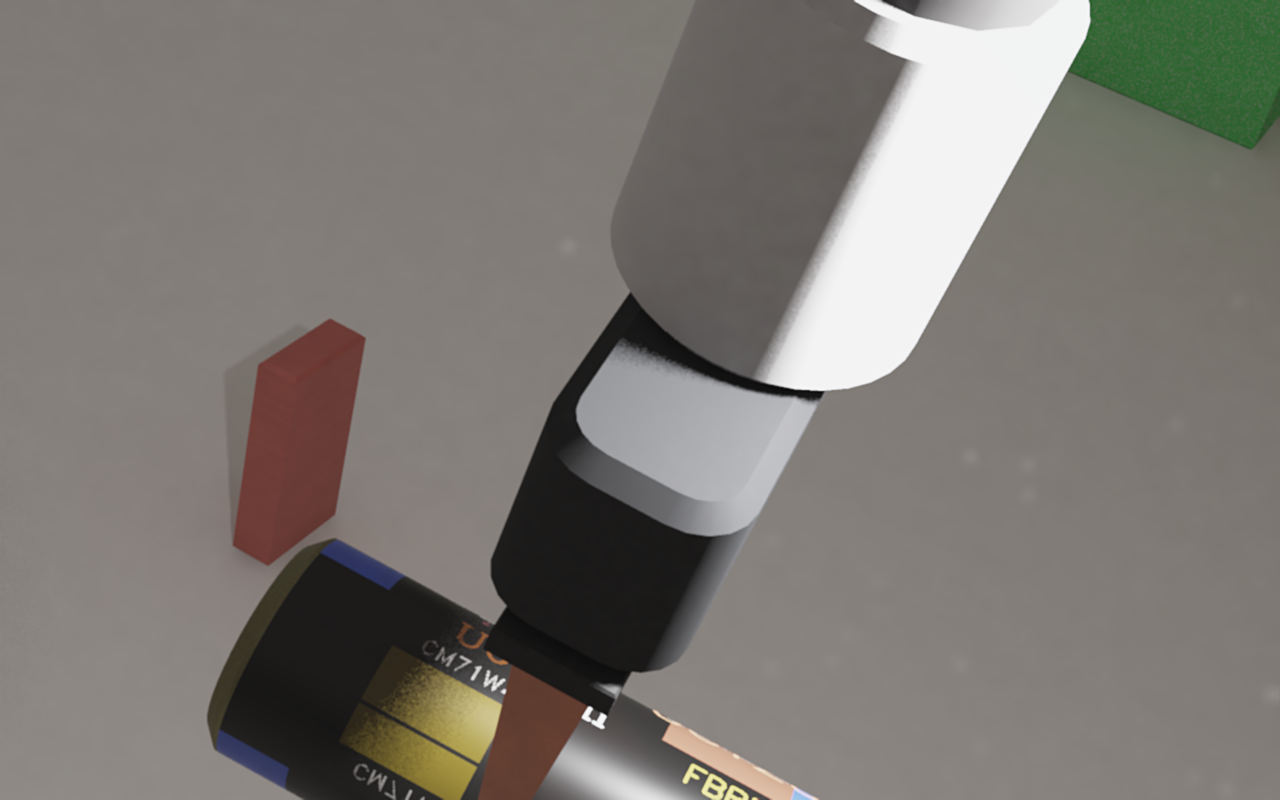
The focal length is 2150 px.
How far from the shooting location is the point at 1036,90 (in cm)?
31.0

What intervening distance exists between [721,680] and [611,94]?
1.105 m

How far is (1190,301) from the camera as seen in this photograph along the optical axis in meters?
2.686

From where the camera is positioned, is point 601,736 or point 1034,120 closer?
point 1034,120

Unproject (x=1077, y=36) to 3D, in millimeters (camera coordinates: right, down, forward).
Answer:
(64, -53, 313)

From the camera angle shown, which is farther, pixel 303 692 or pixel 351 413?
pixel 351 413

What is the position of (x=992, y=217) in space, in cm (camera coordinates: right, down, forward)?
(45.2, -23.4, 275.4)

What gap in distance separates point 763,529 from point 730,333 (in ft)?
5.848

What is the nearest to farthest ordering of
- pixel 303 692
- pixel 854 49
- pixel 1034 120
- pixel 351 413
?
pixel 854 49 → pixel 1034 120 → pixel 303 692 → pixel 351 413

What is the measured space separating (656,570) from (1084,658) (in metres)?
1.789

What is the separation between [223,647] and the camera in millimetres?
1813

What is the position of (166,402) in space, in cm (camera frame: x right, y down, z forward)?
(-45.6, 0.2, 206.9)

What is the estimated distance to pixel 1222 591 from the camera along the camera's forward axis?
2.194 m

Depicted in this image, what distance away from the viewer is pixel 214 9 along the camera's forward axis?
2.756 metres

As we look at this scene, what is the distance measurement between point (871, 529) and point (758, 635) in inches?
8.99

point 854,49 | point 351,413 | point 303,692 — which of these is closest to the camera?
point 854,49

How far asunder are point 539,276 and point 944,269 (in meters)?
2.075

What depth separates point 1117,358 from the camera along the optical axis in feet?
8.306

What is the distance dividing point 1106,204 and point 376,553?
1308 millimetres

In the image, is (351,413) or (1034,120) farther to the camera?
(351,413)

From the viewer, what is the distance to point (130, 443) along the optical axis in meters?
2.007

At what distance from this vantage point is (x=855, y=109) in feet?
0.998

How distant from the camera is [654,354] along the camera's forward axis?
34.3 cm
